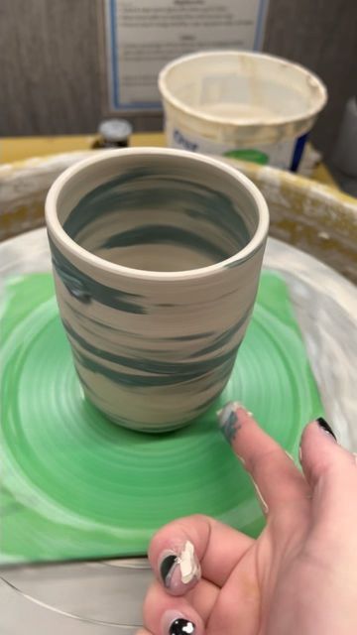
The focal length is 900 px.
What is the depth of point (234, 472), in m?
0.412
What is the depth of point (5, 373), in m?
0.446
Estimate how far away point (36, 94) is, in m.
0.739
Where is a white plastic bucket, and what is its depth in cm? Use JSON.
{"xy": [240, 106], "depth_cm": 66.0}
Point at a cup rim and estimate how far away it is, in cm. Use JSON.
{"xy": [142, 272], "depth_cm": 34.7}
